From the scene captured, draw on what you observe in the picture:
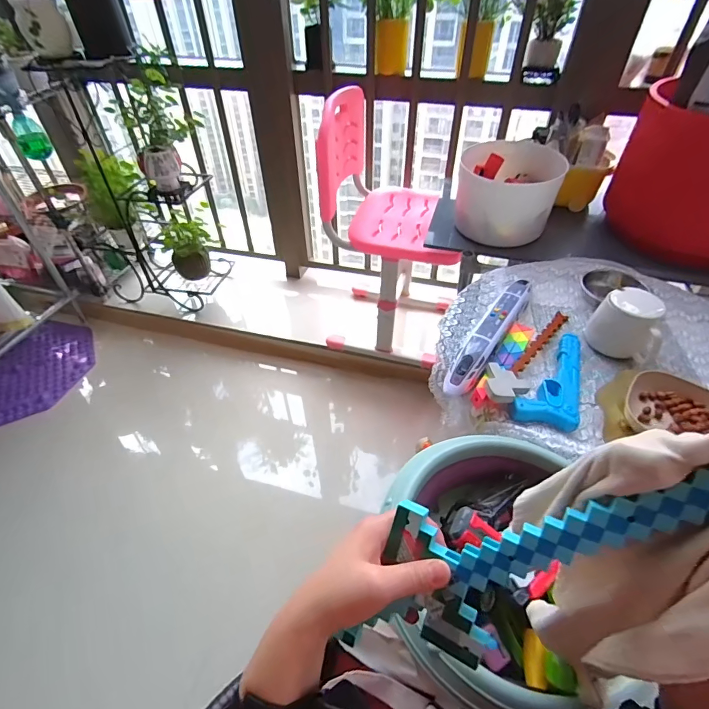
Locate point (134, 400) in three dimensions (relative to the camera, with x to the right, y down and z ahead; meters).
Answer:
(-1.302, 0.270, 2.410)

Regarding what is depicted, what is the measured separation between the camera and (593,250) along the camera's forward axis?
1.113 meters

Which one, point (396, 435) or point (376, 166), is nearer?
point (376, 166)

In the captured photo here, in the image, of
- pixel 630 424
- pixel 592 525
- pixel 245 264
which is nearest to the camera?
pixel 592 525

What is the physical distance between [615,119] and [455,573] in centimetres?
122.5

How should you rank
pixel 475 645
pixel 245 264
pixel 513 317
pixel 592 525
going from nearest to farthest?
pixel 592 525 < pixel 475 645 < pixel 513 317 < pixel 245 264

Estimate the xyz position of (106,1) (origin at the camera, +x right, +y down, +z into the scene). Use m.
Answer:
(-0.635, -0.904, 1.046)

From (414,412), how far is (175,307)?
4.539ft

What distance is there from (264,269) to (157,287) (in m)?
0.462

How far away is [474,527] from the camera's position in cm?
40.9

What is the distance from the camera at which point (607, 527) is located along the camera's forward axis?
10.28 inches

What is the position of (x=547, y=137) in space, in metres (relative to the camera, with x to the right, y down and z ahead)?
(0.487, -0.549, 1.030)

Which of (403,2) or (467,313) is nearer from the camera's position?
(467,313)

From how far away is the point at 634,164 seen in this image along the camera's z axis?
0.972 meters

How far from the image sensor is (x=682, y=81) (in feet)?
2.583

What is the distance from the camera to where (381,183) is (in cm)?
134.9

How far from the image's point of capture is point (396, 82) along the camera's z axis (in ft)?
3.900

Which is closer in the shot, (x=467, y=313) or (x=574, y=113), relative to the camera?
(x=467, y=313)

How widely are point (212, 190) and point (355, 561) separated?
1.628 metres

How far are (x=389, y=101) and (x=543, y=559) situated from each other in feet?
4.215

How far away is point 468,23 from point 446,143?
27.8cm

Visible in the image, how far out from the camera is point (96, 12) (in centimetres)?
105.7

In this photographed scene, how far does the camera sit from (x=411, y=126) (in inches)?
48.28
